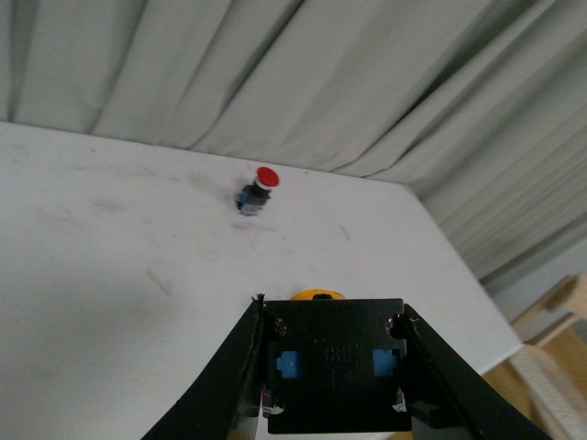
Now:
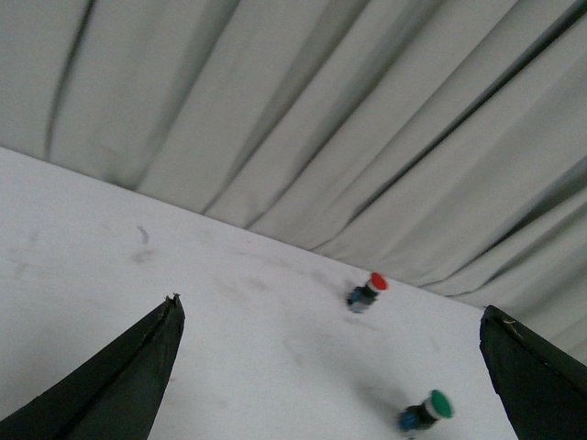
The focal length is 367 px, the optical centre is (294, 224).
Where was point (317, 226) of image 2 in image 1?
[183, 118]
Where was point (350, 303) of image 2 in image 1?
[241, 206]
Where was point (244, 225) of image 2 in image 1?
[84, 129]
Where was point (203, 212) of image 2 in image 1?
[10, 118]
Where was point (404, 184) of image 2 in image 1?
[280, 49]
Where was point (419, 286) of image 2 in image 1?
[330, 171]
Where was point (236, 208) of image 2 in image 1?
[57, 107]
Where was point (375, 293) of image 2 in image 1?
[267, 191]
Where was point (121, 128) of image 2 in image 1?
out of view
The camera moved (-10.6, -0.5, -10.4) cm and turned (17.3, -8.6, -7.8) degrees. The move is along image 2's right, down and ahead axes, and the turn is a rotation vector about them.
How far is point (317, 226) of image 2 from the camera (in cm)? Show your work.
Same point in image 1: (183, 118)
Lens distortion: small
With the camera's turn undone = (183, 118) rotated by (-17.3, 8.6, 7.8) degrees = (251, 224)
Disparity in x = 251 - 317 = -66 px
Pixels from centre = 251 - 294 = -43 px
Depth = (focal length * move right - pixels from centre * move ahead) / disparity = (367 * (-10.6) - (-43) * (-10.4)) / (-66) = (-3890.2 - 447.2) / (-66) = -4337.4 / (-66) = 65.7 cm
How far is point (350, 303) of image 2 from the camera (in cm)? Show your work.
Same point in image 1: (241, 206)
Lens distortion: small
With the camera's turn undone = (241, 206) rotated by (-17.3, 8.6, 7.8) degrees = (291, 315)
Disparity in x = 291 - 350 = -59 px
Pixels from centre = 291 - 294 = -3 px
Depth = (focal length * move right - pixels from centre * move ahead) / disparity = (367 * (-10.6) - (-3) * (-10.4)) / (-59) = (-3890.2 - 31.2) / (-59) = -3921.4 / (-59) = 66.5 cm
